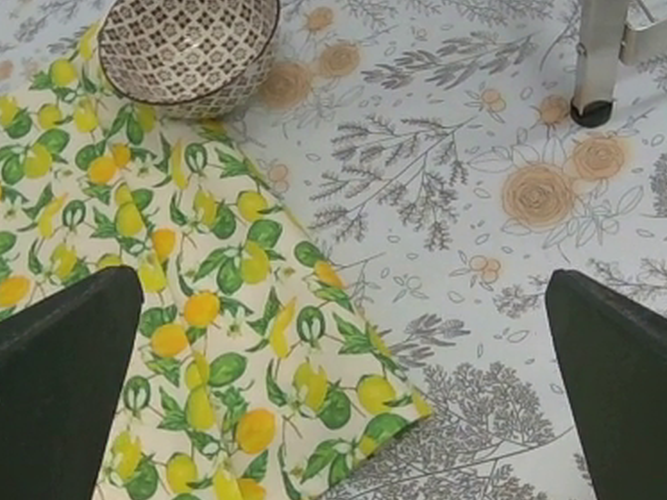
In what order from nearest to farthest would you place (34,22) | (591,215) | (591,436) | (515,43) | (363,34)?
1. (591,436)
2. (591,215)
3. (515,43)
4. (363,34)
5. (34,22)

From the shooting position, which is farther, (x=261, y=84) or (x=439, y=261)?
(x=261, y=84)

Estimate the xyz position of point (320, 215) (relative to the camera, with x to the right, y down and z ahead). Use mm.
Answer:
(-7, -21, 420)

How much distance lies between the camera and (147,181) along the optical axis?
45.8 cm

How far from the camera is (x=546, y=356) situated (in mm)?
359

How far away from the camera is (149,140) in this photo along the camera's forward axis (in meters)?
0.464

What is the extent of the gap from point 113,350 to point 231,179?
0.958ft

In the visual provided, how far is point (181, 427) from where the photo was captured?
0.386m

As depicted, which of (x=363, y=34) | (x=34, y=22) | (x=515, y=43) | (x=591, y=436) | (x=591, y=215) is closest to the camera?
(x=591, y=436)

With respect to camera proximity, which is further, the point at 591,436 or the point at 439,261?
the point at 439,261

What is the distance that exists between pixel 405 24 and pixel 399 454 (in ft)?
0.884

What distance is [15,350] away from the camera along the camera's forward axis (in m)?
0.099

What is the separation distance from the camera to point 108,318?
0.443ft

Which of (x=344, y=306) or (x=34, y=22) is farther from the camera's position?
(x=34, y=22)

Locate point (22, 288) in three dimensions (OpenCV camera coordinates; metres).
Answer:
(-0.196, 0.024, 0.448)

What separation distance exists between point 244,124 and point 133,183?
3.23 inches

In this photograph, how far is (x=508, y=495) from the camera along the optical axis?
342 millimetres

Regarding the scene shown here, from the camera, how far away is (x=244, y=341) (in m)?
0.398

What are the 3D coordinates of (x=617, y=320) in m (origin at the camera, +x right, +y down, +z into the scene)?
(0.046, 0.011, 0.112)

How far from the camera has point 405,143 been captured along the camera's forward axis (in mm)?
423

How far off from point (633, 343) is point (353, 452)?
0.879ft

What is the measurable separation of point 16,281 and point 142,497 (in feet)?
0.541

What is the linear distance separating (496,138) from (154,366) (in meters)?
0.236
